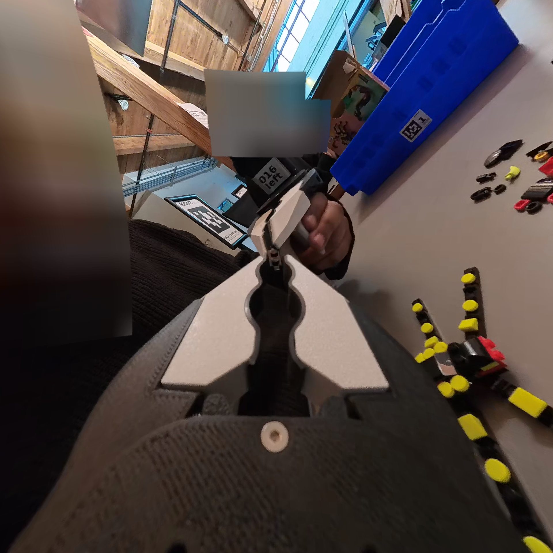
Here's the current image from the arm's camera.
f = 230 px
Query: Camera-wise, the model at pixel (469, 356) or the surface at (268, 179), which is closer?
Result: The model at pixel (469, 356).
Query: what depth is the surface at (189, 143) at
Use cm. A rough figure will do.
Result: Estimated at 477 centimeters.
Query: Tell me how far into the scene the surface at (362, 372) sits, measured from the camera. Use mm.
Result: Approximately 68 millimeters.
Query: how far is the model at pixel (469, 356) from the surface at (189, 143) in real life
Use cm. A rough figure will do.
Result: I get 574 centimeters.
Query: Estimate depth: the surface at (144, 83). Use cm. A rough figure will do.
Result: That's 171 centimeters.
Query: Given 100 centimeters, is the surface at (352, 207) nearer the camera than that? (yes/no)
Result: Yes.
